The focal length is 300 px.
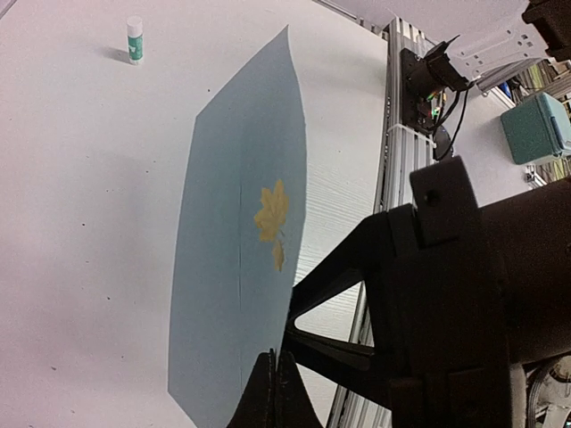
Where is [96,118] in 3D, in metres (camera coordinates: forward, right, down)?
(0.335, -0.234, -0.117)

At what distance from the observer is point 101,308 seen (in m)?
0.295

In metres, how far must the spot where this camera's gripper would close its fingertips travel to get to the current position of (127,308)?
0.279

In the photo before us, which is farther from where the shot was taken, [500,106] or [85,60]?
[500,106]

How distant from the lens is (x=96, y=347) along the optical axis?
28.3 cm

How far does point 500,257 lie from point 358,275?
0.050m

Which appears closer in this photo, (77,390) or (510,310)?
(510,310)

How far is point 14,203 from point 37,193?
3.6 centimetres

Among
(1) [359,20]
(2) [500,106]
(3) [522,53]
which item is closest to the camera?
(3) [522,53]

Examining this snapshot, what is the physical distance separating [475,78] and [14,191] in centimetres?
66.7

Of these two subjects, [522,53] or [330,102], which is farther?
[330,102]

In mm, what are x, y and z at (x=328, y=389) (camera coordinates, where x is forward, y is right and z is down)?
(364, 71, 248)

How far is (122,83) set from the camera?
1.164ft

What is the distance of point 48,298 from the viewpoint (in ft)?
0.900

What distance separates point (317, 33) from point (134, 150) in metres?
0.379

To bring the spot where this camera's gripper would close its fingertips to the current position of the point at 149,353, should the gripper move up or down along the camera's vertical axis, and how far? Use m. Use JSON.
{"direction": "down", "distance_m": 0.114}

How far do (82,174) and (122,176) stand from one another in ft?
0.175

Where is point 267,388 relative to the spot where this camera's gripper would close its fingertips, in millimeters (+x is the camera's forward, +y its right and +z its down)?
(-23, -2, -6)

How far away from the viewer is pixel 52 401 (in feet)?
0.800

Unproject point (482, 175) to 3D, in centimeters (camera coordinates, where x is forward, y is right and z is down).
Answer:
(55.8, 44.7, -7.3)

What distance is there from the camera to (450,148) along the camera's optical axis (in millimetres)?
519

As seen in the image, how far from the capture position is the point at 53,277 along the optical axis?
281 millimetres

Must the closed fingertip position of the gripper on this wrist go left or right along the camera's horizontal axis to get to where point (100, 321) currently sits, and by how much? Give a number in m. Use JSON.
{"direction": "left", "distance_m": 0.202}

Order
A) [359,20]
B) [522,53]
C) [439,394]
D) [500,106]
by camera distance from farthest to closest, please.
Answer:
[500,106] → [359,20] → [522,53] → [439,394]

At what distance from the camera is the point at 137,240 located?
0.326m

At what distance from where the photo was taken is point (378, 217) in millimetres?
93
